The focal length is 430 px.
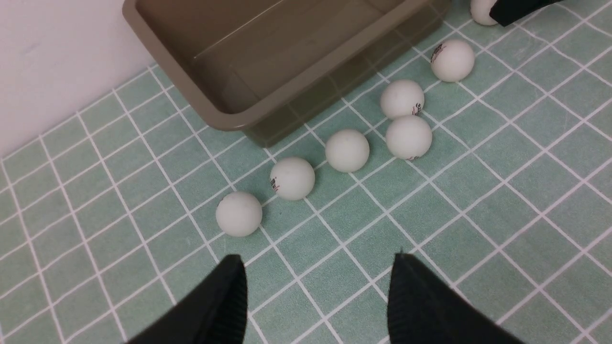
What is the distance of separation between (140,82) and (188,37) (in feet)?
0.255

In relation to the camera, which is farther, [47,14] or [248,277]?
[47,14]

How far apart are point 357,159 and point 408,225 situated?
71 mm

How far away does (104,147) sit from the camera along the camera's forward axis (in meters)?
0.467

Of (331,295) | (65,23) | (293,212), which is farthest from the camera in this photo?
(65,23)

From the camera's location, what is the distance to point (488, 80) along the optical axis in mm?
425

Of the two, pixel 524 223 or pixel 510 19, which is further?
pixel 510 19

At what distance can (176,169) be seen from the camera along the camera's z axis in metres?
0.437

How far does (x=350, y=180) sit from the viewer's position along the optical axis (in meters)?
0.397

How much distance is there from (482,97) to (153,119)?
0.342 m

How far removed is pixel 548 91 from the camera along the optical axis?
0.408 meters

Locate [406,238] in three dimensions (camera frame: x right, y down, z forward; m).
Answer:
(0.082, 0.051, 0.361)

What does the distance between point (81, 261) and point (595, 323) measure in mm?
427

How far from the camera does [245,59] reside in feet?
1.625

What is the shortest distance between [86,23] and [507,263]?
460 millimetres

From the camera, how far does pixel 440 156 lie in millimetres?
392

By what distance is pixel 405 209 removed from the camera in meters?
0.374

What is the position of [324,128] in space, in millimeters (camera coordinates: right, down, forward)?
(17, -49, 430)

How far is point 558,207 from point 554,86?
0.127 meters

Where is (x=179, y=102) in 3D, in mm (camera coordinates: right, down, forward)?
(-143, -84, 481)

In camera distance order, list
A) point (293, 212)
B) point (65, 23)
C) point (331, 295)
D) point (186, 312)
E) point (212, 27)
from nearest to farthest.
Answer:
1. point (186, 312)
2. point (331, 295)
3. point (293, 212)
4. point (65, 23)
5. point (212, 27)

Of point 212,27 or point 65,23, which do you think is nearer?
point 65,23

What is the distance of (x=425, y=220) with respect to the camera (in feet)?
1.202
